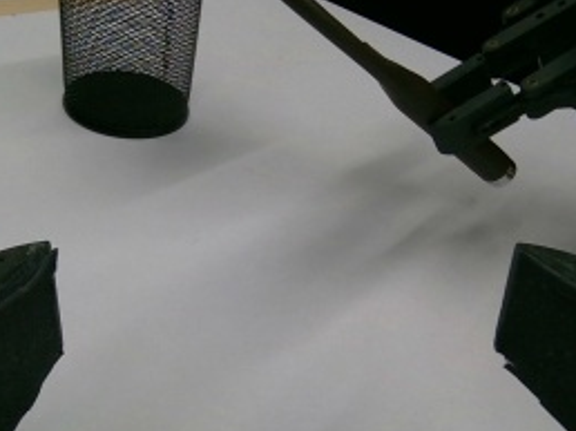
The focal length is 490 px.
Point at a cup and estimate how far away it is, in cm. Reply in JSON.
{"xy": [128, 34], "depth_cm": 26.0}
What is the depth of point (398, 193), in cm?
32.1
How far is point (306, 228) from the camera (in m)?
0.274
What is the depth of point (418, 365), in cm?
21.8
